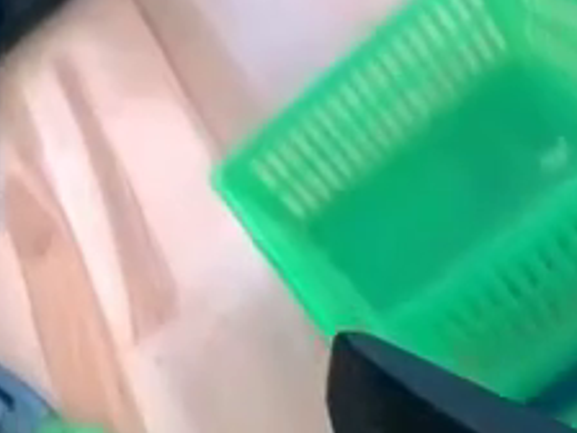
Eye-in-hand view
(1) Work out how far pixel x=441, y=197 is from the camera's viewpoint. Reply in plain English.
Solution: I'd say 38.4 centimeters.
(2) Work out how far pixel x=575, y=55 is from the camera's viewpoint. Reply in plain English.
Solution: I'd say 36.6 centimeters.
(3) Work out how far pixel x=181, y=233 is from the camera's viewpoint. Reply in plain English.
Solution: I'd say 44.2 centimeters.
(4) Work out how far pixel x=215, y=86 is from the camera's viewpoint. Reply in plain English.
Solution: I'd say 47.9 centimeters.
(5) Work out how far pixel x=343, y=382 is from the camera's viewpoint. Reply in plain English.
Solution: I'd say 10.7 centimeters.
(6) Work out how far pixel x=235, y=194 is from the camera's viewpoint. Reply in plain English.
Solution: I'd say 36.6 centimeters.
